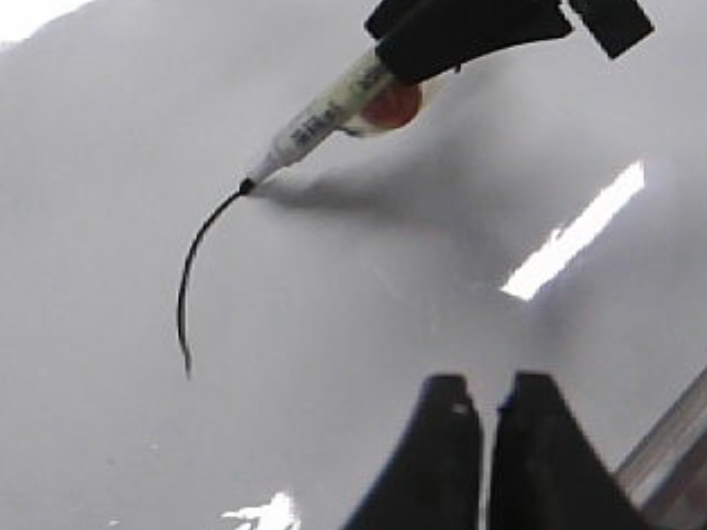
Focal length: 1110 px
Q: How far does the spot at pixel (301, 109) lie from the point of view of this shot?
[A] 4.220 meters
[B] 2.051 meters
[C] 0.485 meters
[D] 0.997 meters
A: C
Q: Give the depth of the spot at pixel (473, 416) relative to the camera.
[A] 0.345 meters
[B] 0.109 meters
[C] 0.193 meters
A: B
Q: Give me the range from the camera to the spot at pixel (229, 447).
[A] 0.421 meters
[B] 0.865 meters
[C] 0.205 meters
A: A
